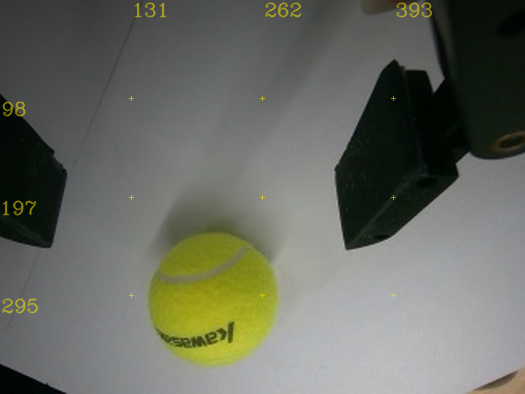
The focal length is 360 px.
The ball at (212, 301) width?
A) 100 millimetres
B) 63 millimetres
B
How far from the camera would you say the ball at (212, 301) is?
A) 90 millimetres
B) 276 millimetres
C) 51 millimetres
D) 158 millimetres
D
